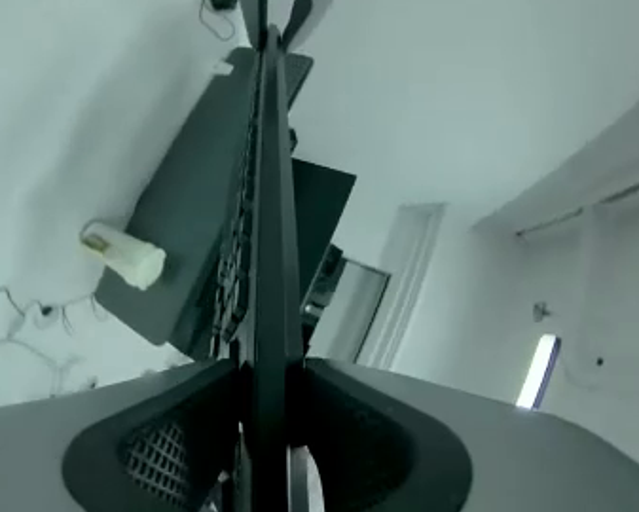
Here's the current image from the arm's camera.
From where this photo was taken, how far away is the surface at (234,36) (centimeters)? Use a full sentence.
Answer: The z-distance from the camera to the surface at (234,36) is 66.2 centimeters.
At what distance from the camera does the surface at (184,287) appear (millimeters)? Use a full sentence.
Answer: From the viewpoint of this photo, the surface at (184,287) is 564 millimeters away.
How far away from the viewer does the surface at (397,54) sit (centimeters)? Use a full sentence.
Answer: Seen from the camera, the surface at (397,54) lies at a depth of 137.0 centimeters.
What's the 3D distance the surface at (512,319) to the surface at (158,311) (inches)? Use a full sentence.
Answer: The 3D distance between the surface at (512,319) and the surface at (158,311) comes to 139.0 inches.
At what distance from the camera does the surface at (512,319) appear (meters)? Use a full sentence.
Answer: From where the picture was taken, the surface at (512,319) is about 2.975 meters away.
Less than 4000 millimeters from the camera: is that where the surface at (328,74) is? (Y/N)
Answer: Y.
